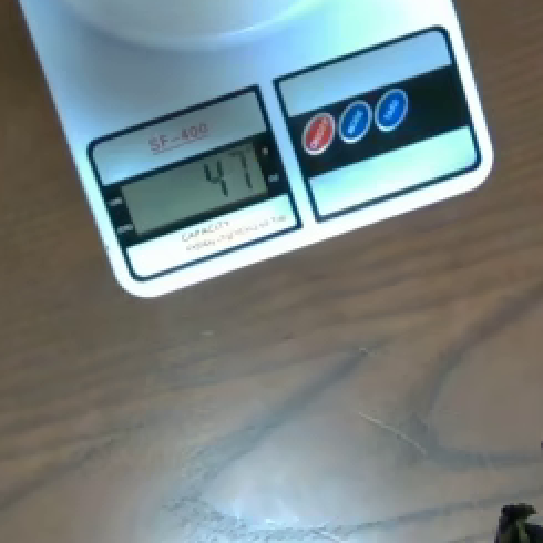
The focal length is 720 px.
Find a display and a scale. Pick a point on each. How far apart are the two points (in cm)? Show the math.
Display: pixel (220, 180), depth ≈ 26.9 cm
Scale: pixel (273, 127), depth ≈ 26.7 cm
Offset in the image plane ≈ 2.8 cm
Depth offset = 26.9 - 26.7 = 0.2 cm
Total distance = √(offset in the image plane² + depth offset²) = √(2.8² + 0.2²) = 2.8 cm
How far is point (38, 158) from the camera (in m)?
0.29
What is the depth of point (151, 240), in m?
0.27
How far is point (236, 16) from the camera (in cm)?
24.8
